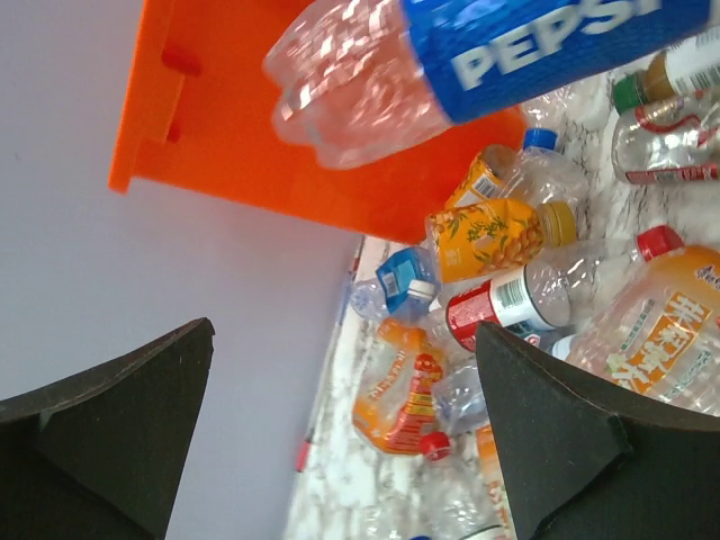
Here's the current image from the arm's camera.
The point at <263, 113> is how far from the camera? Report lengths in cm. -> around 40.2 cm
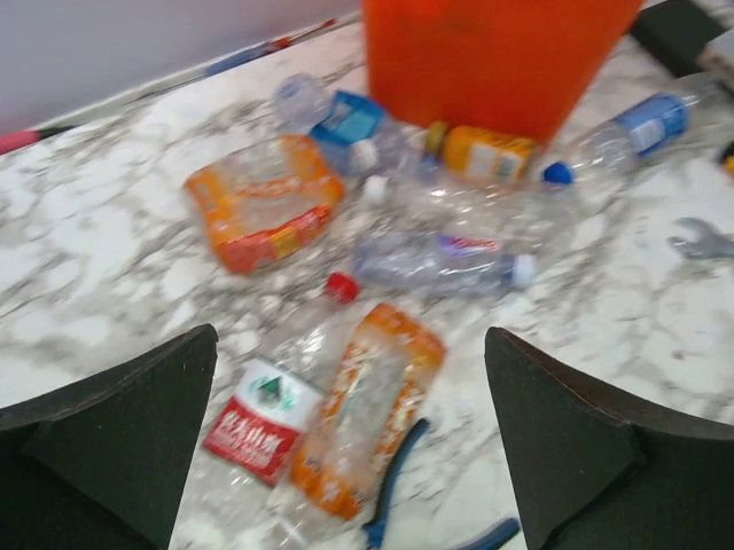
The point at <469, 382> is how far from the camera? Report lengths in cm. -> around 42.1 cm
